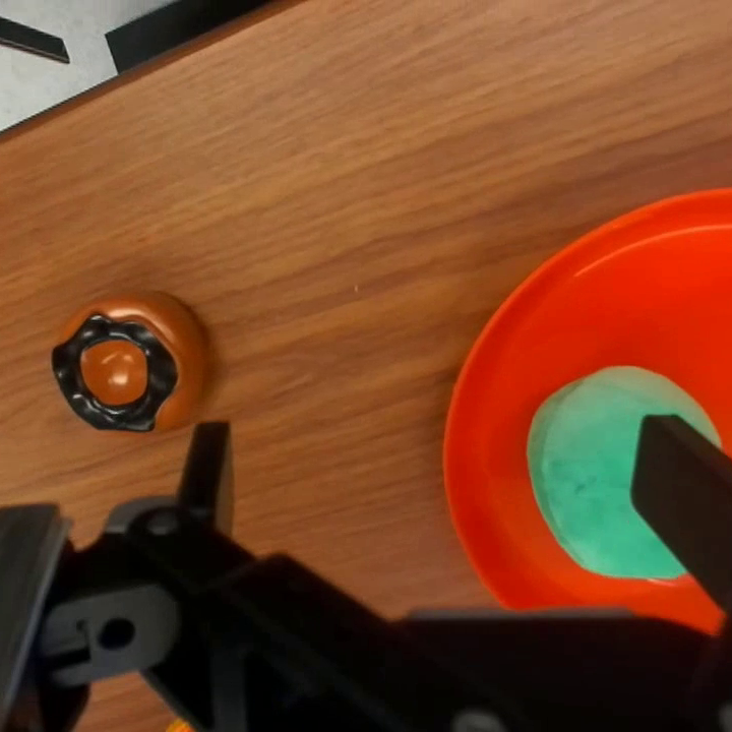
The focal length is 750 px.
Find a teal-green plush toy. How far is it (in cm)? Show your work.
Position in the image: (582, 445)
Opposite edges: (587, 569), (643, 369)
Size in pixels = √((643 - 587)² + (569 - 369)²) = 208 px
True size ≈ 7.1 cm
Distance = focal length × true size / size in pixels = 750 × 7.1 / 208 = 25.6 cm
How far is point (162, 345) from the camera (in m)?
0.289
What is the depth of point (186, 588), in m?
0.102
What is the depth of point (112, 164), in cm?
30.2
